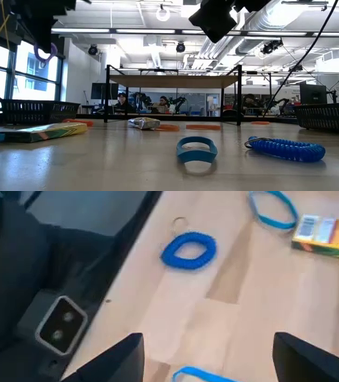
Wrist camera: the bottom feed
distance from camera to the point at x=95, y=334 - 11.6 inches
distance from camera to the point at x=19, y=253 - 22.8 inches
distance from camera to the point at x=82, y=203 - 71.1 inches
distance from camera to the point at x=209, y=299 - 11.2 inches
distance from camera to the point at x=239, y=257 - 11.8 inches
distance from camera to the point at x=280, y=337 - 3.9 inches
